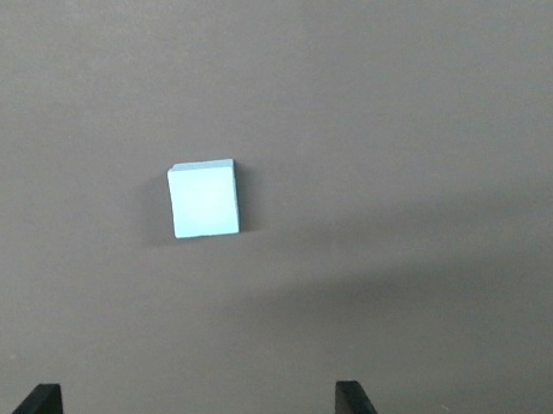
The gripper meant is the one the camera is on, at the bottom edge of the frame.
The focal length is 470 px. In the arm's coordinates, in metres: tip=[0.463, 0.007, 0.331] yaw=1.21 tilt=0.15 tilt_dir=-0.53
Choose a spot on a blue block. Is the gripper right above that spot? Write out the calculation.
Blue block: at (204, 191)
Where the gripper would land: (226, 234)
Error right in the image: about -0.018 m
Error up in the image: about 0.040 m
Image right, in the arm's axes = (cos(yaw), sin(yaw)) = (cos(1.21), sin(1.21)) = (0.353, 0.936)
Image up, in the arm's axes = (-sin(yaw), cos(yaw)) = (-0.936, 0.353)
Move = error right * image right + error up * image up = -0.018 * (0.353, 0.936) + 0.040 * (-0.936, 0.353) = (-0.044, -0.003) m
New position = tip + move = (0.463, 0.007) + (-0.044, -0.003) = (0.419, 0.004) m
Length of the move = sqrt((-0.044)^2 + (-0.003)^2) = 0.044 m
Lined up (within 0.02 m)? 0.044 >= 0.02, so no
